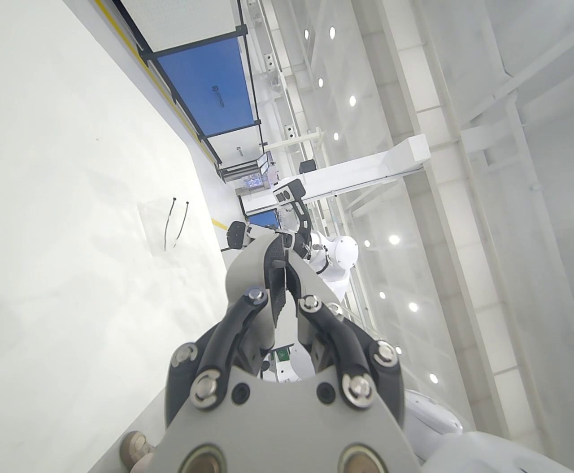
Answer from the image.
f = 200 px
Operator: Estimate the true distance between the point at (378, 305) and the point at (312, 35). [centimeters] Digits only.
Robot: 587.4
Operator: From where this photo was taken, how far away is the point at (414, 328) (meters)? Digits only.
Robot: 3.636
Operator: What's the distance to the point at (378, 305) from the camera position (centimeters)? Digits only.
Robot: 441.1
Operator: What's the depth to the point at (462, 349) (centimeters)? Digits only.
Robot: 298.5
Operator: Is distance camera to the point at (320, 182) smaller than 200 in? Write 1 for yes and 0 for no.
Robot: 1
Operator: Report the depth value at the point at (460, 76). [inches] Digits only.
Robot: 100.7
